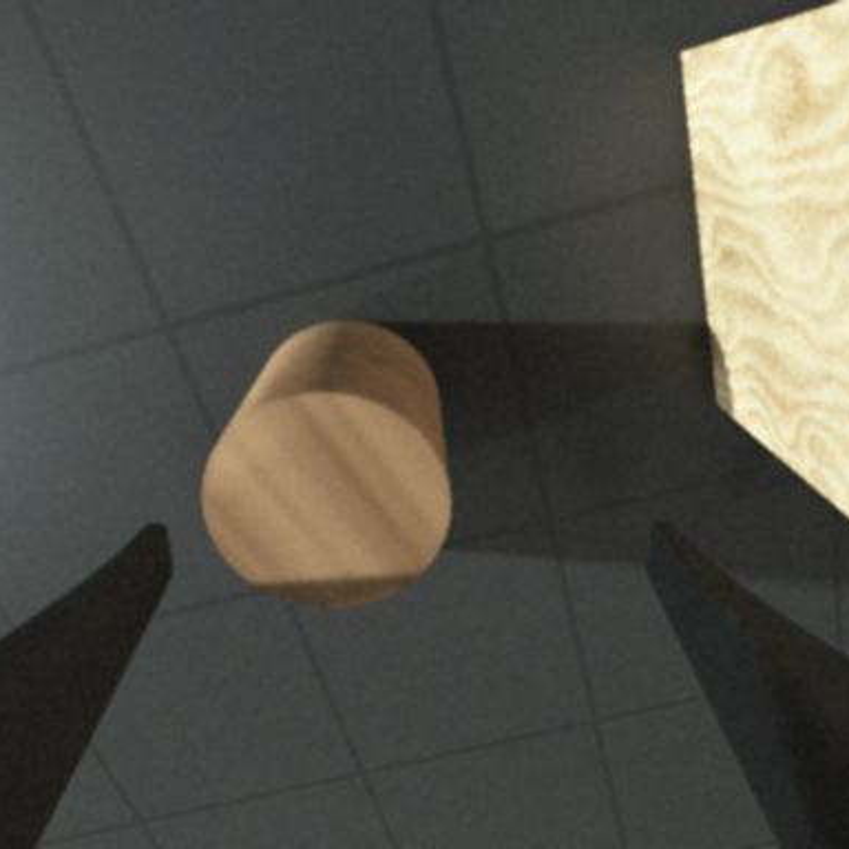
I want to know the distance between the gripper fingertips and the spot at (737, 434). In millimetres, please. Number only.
56
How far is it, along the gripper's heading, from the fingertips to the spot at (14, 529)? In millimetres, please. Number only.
10
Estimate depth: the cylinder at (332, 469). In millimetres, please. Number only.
74
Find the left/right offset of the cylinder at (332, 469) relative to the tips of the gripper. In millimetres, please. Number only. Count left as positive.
9
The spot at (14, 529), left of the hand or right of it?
left
